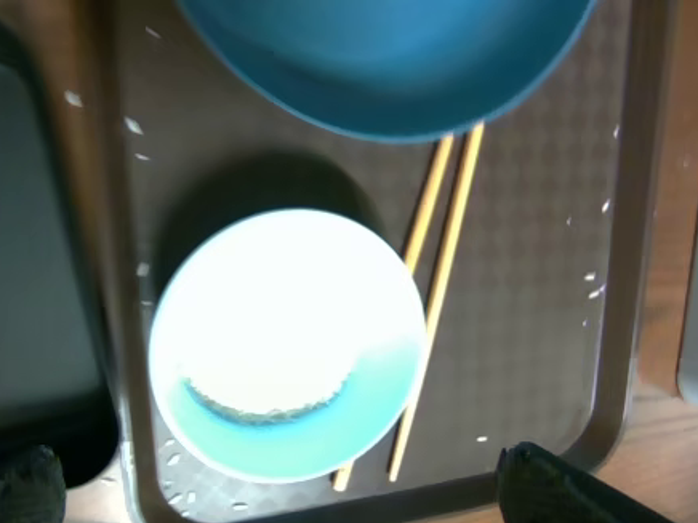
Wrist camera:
How far should you strafe to line up with the blue dish at <393, 71> (centimeters)? A rough figure will do.
right: 6

Robot, is the bowl at <290, 317> under 25 centimeters from your finger tips?
yes

find the forward offset of the blue dish at <393, 71> from the fingertips along the tool axis
In centimeters, please. A rough figure will do. Just the number.
19

How much up-down offset separates the blue dish at <393, 71> from the TCP's approach line in the tool frame (centimeters)? A rough figure will do.
up: 6

